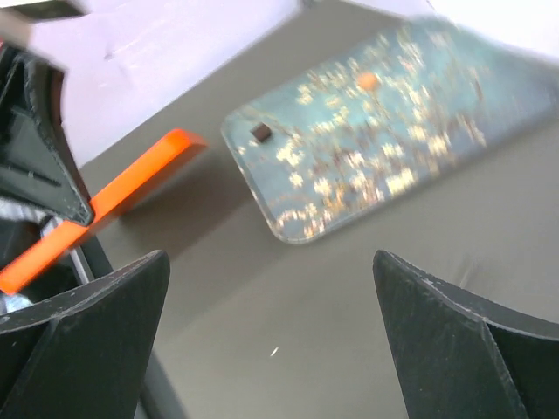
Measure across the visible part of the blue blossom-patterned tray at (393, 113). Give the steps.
Real size ~ 45.9 cm
Edge pixels: (250, 186), (510, 53)
Apparent size = sqrt((510 - 250)**2 + (186 - 53)**2) = 292 px
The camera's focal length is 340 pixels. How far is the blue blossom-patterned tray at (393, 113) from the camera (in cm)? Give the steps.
Distance = focal length * real size / apparent size = 340 * 45.9 / 292 = 53.4 cm
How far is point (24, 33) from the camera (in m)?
0.238
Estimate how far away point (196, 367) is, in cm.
40.4
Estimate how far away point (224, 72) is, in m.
0.727
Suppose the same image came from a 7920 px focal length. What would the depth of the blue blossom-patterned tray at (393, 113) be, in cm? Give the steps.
Distance = focal length * real size / apparent size = 7920 * 45.9 / 292 = 1245.0 cm
